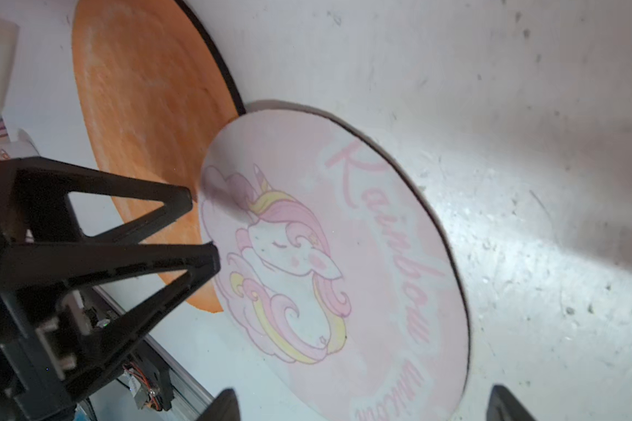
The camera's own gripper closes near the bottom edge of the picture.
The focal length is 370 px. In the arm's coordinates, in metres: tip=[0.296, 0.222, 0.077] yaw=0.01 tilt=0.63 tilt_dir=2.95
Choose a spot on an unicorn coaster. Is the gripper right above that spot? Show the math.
Unicorn coaster: at (371, 269)
Spot straight below the gripper: (473, 283)
Error right in the picture ≈ -0.050 m
Error up in the picture ≈ -0.009 m, ignoring height (the point only appears above the landing spot because of the viewpoint)
Picture right, in the arm's axes = (cos(yaw), sin(yaw)) = (cos(0.01), sin(0.01)) = (1.000, 0.010)
Picture up, in the arm's axes = (-sin(yaw), cos(yaw)) = (-0.010, 1.000)
Move = error right · picture right + error up · picture up = -0.050 · (1.000, 0.010) + (-0.009) · (-0.010, 1.000) = (-0.050, -0.009) m
Target = tip + move = (0.296, 0.222) + (-0.050, -0.009) = (0.246, 0.213) m
Length of the move = √((-0.050)² + (-0.009)²) = 0.051 m
Lined up (within 0.02 m)? 0.051 ≥ 0.02, so no
